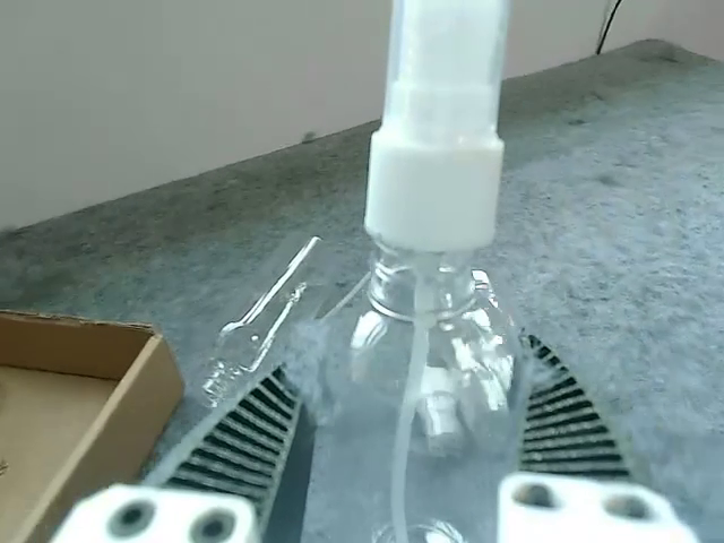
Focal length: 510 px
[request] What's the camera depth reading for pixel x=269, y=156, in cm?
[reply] 46.8
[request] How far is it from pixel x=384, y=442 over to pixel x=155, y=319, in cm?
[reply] 23.8
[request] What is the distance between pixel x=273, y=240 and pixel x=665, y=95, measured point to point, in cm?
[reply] 42.8
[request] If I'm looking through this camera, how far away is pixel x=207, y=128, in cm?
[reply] 44.2
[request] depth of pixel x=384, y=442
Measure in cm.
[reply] 11.2
